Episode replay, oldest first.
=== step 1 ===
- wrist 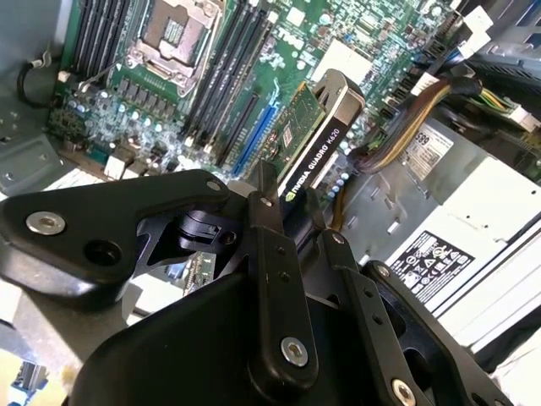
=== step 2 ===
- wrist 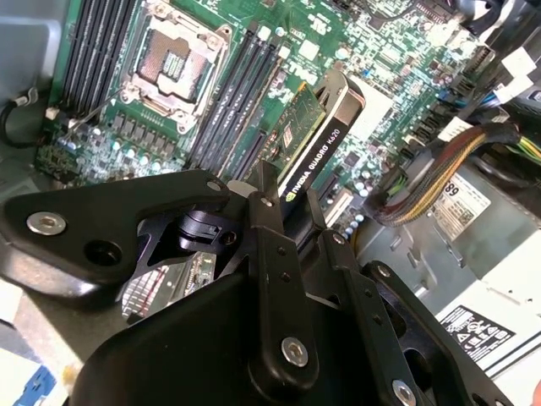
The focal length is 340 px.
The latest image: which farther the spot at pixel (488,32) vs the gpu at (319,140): The spot at pixel (488,32).
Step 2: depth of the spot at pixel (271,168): 14.5 centimeters.
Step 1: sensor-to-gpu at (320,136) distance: 12.9 centimeters.
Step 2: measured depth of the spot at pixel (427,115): 29.8 centimeters.
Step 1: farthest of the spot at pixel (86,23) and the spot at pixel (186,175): The spot at pixel (86,23).
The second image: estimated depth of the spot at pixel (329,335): 8.0 centimeters.
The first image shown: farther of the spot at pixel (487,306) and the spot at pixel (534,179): The spot at pixel (487,306).
